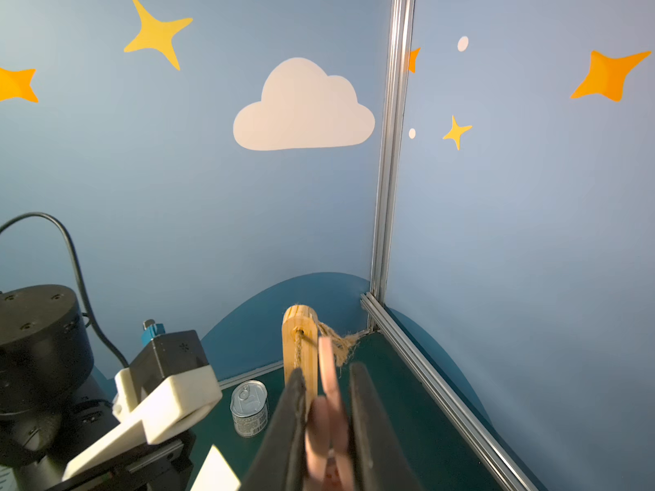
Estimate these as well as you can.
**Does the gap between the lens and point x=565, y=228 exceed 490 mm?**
no

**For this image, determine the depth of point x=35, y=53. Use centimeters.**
It's 35.8 cm away.

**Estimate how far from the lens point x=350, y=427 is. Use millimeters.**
It's about 68 mm away.

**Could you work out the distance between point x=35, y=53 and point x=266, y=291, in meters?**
Looks like 0.534 m.

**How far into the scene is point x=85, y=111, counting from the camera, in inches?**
Roughly 15.9 in.

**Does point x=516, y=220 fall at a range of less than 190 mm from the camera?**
no

